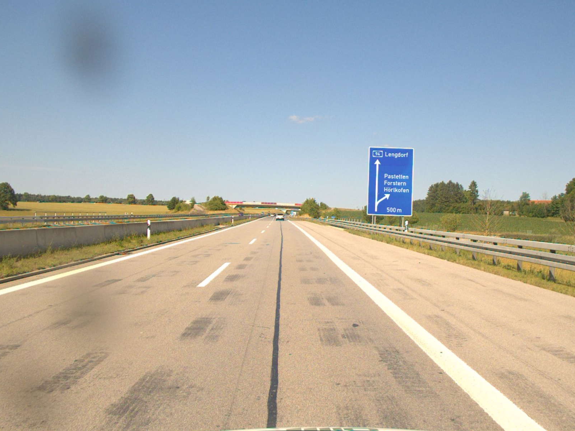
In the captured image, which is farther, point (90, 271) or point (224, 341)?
point (90, 271)

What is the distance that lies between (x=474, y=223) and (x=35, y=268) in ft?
177

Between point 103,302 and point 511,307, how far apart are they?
7091 mm

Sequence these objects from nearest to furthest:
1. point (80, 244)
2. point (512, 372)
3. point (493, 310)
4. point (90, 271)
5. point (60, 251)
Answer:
point (512, 372), point (493, 310), point (90, 271), point (60, 251), point (80, 244)

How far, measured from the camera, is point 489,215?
61.9m

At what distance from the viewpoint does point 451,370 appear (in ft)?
19.3

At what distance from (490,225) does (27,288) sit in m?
56.5

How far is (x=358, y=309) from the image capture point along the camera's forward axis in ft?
31.8

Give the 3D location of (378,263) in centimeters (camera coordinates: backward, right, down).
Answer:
(-1892, 297, 150)

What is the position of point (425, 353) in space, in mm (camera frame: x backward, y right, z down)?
(-6545, 1560, 1496)

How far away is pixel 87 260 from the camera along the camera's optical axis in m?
19.2

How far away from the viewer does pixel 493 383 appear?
17.8 feet

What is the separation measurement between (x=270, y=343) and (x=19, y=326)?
3600 millimetres

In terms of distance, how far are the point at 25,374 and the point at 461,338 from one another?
5036mm

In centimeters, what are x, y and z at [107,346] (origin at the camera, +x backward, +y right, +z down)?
(-690, -212, 147)

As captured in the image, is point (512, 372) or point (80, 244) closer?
point (512, 372)

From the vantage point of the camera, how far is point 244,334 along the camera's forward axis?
7.66 metres

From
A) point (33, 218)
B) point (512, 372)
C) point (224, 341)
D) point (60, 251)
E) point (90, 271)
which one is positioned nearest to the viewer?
point (512, 372)

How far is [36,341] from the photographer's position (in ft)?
23.9

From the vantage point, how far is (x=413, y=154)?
49.9m

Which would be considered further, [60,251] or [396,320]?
[60,251]

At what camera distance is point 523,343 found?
7.11 meters

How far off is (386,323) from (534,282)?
6827mm
